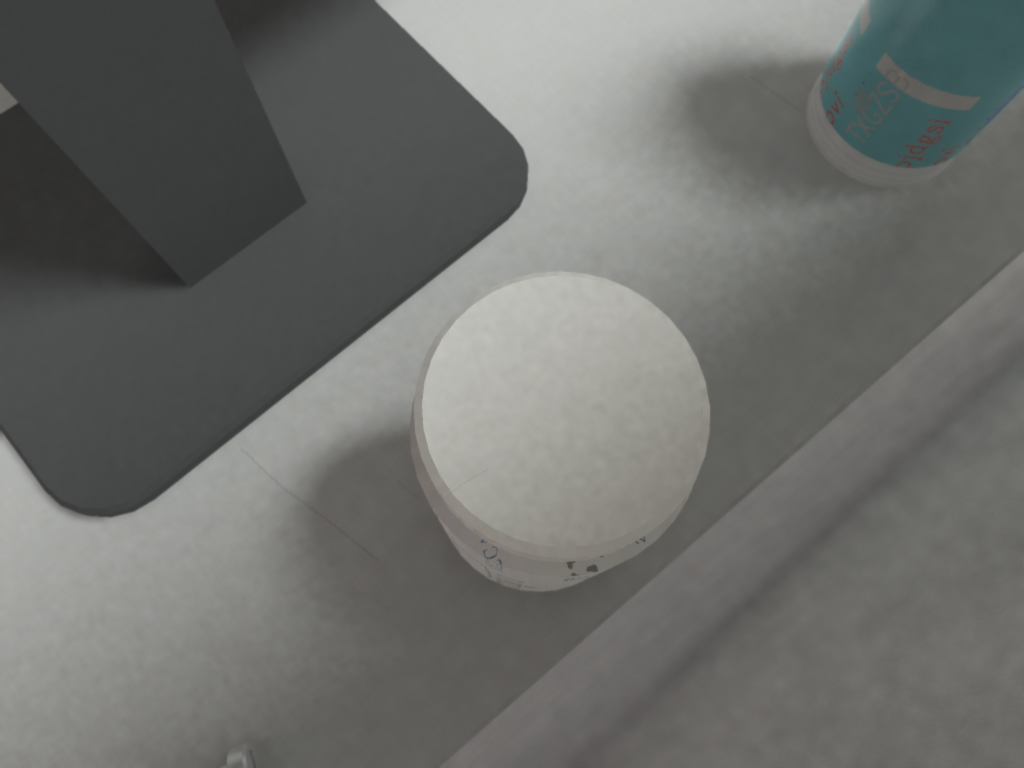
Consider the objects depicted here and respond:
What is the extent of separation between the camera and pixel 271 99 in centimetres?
31.7

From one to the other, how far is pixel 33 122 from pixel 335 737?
266 millimetres

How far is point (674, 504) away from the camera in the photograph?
6.35 inches

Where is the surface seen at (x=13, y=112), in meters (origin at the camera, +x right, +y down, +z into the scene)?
(-0.202, -0.110, 0.313)

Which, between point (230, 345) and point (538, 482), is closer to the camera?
point (538, 482)

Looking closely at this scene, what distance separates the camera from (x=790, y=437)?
289 millimetres

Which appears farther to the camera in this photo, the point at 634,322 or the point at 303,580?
the point at 303,580

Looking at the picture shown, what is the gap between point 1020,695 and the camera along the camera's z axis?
0.360 ft

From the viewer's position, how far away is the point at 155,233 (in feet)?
0.840

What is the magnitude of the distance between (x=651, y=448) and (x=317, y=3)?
268mm

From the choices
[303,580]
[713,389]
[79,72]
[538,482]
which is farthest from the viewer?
[713,389]

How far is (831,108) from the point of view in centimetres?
30.8

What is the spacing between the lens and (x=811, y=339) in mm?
301

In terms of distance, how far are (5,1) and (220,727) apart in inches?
8.53

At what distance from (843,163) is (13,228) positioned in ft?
1.085

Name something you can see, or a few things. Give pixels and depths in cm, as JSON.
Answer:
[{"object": "jar", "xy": [557, 428], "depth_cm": 16.4}]

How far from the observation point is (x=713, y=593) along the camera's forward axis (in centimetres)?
36.4

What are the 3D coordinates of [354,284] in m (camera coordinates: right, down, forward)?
(-0.060, -0.038, 0.294)
